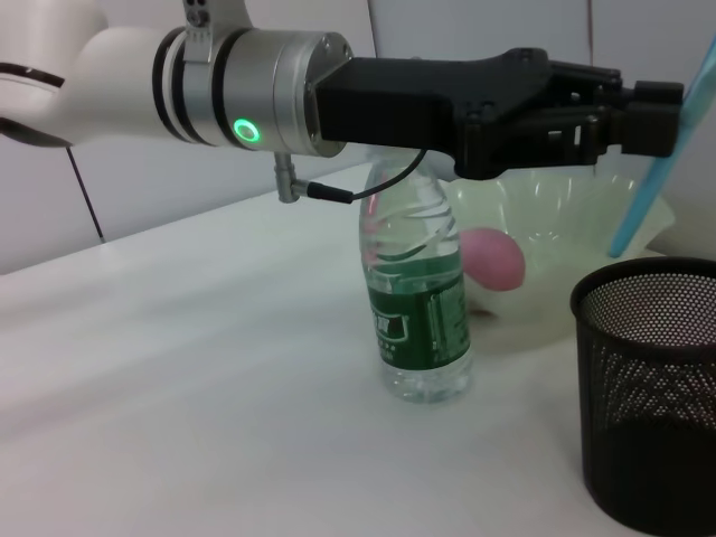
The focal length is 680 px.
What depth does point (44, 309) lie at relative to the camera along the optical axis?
66.1 centimetres

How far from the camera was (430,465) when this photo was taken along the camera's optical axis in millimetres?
378

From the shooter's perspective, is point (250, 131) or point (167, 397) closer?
point (250, 131)

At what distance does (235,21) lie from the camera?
32.4 centimetres

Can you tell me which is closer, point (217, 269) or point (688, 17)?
point (688, 17)

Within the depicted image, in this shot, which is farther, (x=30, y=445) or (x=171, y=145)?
(x=171, y=145)

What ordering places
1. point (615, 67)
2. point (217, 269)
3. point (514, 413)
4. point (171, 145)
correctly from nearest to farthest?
point (514, 413)
point (615, 67)
point (217, 269)
point (171, 145)

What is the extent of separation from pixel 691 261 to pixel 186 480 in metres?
0.300

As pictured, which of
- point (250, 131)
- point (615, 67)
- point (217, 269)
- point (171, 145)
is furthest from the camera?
point (171, 145)

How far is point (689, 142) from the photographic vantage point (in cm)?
50.9

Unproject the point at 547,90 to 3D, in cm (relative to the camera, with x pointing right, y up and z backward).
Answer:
(7.8, 7.7, -29.1)

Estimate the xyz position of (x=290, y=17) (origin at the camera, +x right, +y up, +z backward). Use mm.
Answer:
(-90, 305, -822)

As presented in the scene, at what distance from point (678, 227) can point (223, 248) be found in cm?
44.4

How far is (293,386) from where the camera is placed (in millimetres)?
471

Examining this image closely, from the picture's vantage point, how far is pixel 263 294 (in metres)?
0.611

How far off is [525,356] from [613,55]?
0.857ft

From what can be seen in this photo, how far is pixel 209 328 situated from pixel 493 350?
0.241 meters

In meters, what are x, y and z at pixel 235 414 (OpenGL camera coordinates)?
(-0.086, -0.096, -0.453)

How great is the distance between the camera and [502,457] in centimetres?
37.5

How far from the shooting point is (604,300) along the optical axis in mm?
334

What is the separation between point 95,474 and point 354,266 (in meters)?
0.295

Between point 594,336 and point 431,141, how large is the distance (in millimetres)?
109

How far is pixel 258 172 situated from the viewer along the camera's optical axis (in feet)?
2.873
